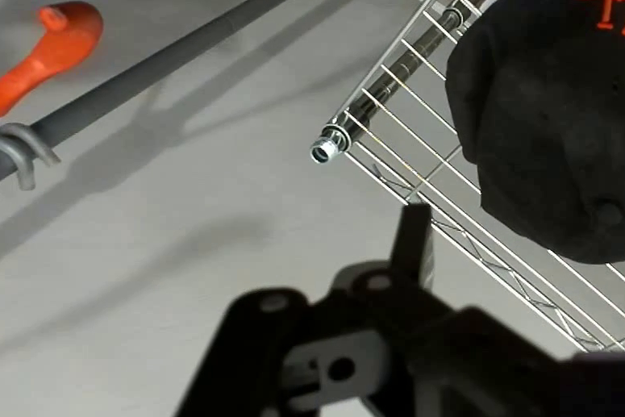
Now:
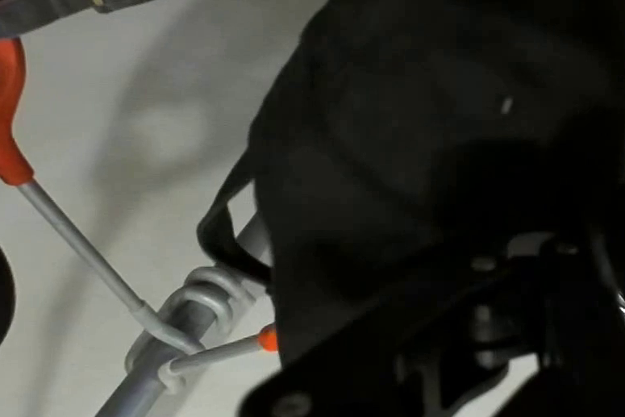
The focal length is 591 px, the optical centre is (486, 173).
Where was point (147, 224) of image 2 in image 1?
out of view
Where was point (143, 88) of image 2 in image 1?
[24, 6]
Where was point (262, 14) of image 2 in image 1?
out of view
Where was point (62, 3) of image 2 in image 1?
out of view
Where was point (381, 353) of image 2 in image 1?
on the gripper
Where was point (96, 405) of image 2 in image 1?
out of view
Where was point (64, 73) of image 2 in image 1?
out of view
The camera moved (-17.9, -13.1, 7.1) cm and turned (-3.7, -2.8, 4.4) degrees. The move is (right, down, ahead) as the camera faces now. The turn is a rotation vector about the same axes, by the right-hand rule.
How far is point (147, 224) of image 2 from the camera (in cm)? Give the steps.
Same point in image 1: out of view, so can't triangulate
Depth by eye: about 67.3 cm
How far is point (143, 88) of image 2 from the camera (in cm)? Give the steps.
Same point in image 1: (24, 6)
Lens distortion: small
With the camera's turn undone = (24, 6) rotated by (3.7, 2.8, -4.4) degrees = (49, 6)
Disparity in x = 49 - 143 = -94 px
Pixels from centre = 49 - 486 = -437 px
Depth = (focal length * move right - pixels from centre * move ahead) / disparity = (591 * (-17.9) - (-437) * 7.1) / (-94) = (-10578.9 - (-3102.7)) / (-94) = -7476.2 / (-94) = 79.5 cm
